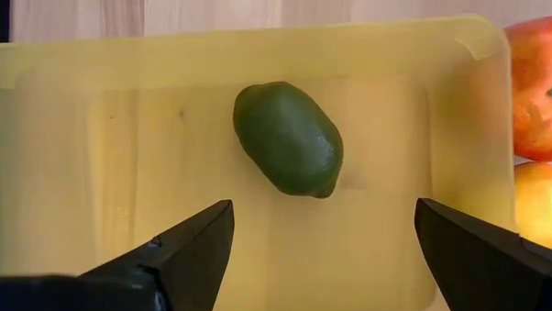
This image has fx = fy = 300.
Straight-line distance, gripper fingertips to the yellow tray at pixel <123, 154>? I'd put it at 16.1 centimeters.
